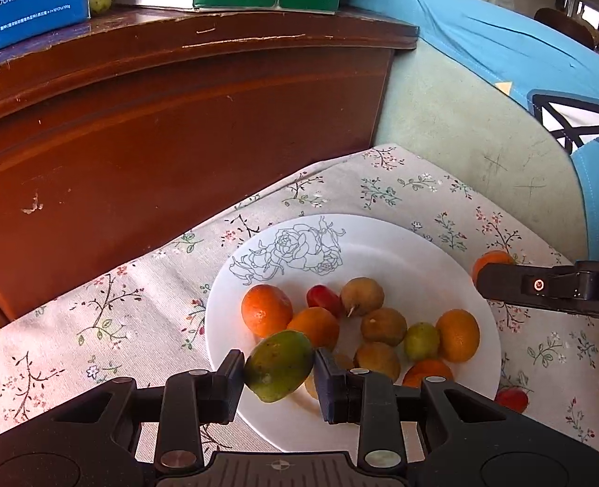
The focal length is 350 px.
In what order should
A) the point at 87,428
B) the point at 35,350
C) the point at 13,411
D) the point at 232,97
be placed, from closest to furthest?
the point at 87,428 → the point at 13,411 → the point at 35,350 → the point at 232,97

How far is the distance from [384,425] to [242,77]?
0.242 m

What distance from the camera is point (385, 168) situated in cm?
37.6

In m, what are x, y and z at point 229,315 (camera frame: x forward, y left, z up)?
(0.210, 0.043, -0.044)

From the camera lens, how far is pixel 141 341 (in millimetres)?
201

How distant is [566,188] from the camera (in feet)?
0.913

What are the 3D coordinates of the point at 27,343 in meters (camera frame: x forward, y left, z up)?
(0.180, 0.187, -0.065)

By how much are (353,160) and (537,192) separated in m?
0.209

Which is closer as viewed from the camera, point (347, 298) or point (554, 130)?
point (347, 298)

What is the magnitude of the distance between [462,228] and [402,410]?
10.56 inches

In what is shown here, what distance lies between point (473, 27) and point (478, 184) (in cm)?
17.9

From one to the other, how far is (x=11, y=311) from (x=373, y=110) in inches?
16.39

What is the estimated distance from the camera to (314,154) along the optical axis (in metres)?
0.359

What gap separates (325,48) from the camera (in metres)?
0.273

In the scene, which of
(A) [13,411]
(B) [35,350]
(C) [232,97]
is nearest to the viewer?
(A) [13,411]

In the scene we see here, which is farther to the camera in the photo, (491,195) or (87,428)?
(491,195)

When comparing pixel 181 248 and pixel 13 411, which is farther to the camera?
pixel 181 248

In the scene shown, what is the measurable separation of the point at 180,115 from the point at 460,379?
0.257 meters

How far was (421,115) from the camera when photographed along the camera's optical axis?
38.1 centimetres

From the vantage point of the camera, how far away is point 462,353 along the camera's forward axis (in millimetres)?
194

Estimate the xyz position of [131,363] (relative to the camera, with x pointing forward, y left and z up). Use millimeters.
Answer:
(188, 103, -73)

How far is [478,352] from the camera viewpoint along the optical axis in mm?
210

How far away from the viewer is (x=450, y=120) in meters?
0.356
